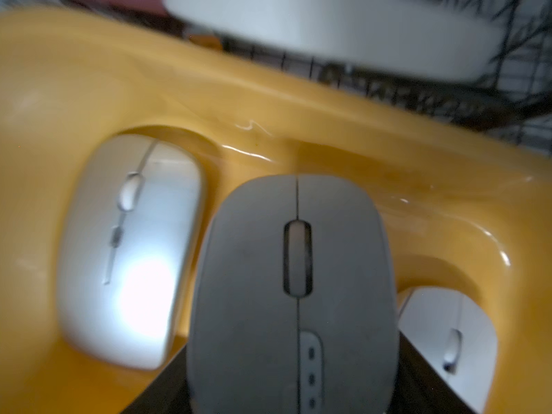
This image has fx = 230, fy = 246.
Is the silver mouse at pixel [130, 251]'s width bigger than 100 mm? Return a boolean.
False
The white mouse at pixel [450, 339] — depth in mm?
110 mm
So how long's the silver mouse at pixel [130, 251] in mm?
102 mm
